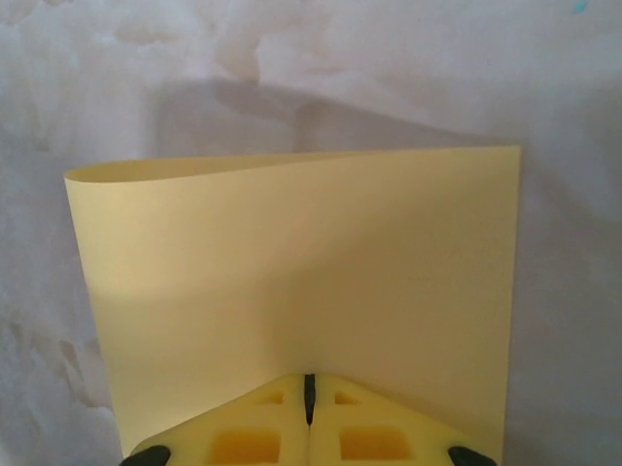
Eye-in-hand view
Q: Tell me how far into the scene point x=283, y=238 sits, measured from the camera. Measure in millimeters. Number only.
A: 83
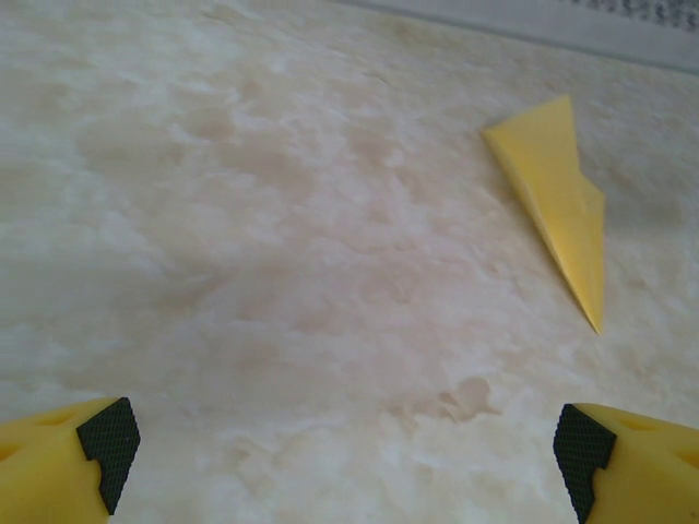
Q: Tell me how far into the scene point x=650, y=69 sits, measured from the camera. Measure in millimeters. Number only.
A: 600
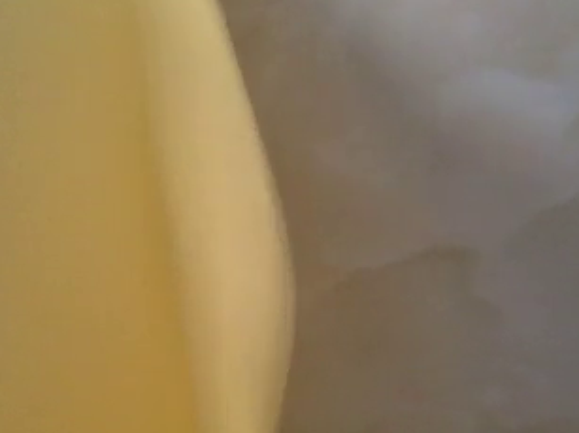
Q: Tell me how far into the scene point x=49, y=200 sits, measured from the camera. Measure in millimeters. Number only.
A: 125
